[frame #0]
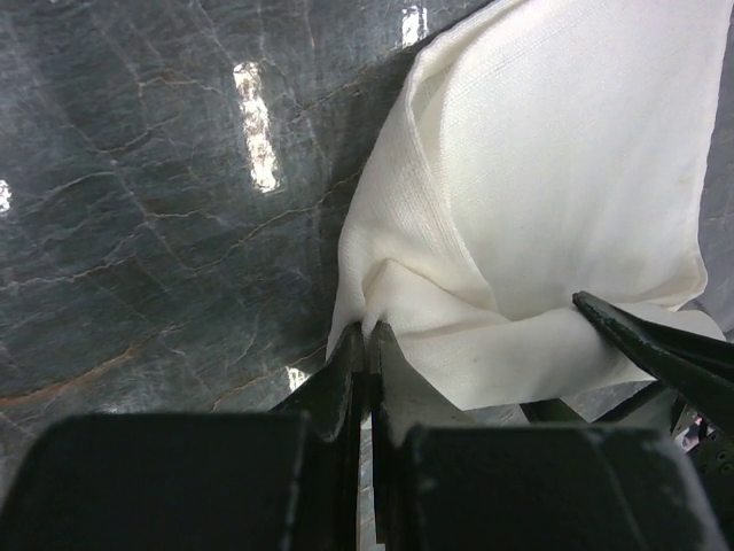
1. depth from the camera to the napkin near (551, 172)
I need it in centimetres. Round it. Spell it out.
Seventeen centimetres
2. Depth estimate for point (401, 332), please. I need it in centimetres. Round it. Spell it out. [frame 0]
Fifteen centimetres
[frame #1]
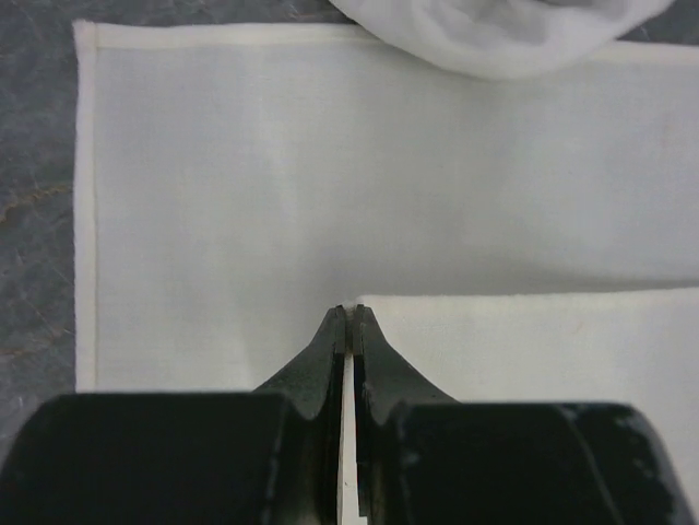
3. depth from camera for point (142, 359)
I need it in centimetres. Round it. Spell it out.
Nineteen centimetres
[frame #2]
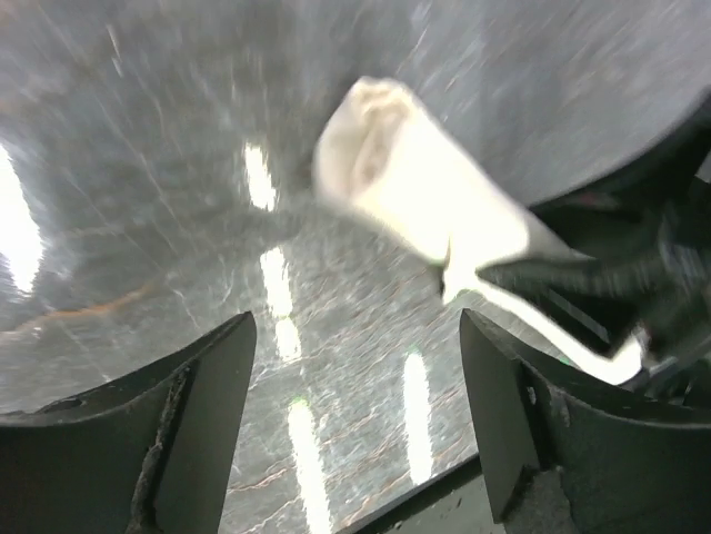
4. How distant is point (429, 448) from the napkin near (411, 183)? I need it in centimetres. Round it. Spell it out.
Nineteen centimetres
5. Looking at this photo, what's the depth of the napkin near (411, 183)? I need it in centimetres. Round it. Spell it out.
Nineteen centimetres
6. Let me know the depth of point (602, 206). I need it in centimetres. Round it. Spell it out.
Twenty centimetres
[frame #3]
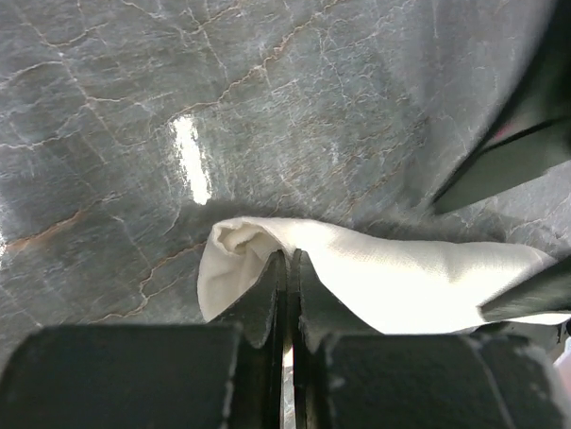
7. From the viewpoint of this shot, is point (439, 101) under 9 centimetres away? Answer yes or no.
No
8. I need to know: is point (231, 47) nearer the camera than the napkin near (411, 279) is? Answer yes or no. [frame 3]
Yes
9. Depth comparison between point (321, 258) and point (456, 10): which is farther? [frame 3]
Point (456, 10)
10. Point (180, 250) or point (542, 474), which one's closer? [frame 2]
Point (542, 474)
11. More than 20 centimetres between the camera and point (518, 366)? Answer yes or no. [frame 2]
No
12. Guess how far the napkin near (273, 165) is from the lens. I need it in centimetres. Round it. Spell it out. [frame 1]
Nineteen centimetres
